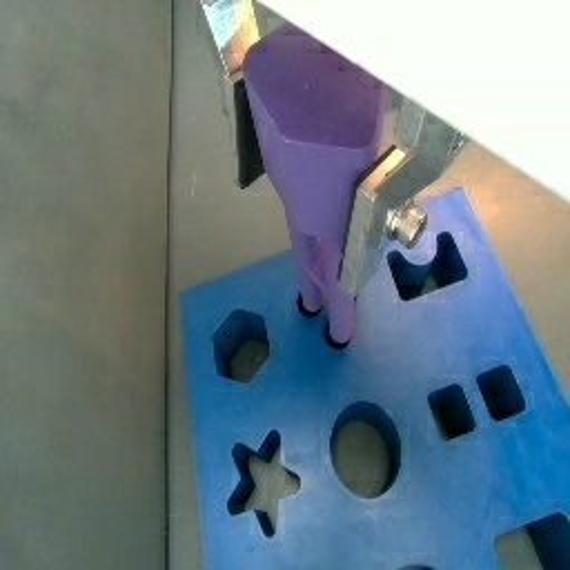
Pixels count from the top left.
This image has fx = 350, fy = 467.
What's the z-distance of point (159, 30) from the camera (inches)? approx. 17.3 in
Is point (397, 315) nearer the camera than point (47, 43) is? yes
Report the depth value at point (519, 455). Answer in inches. approx. 8.0 in
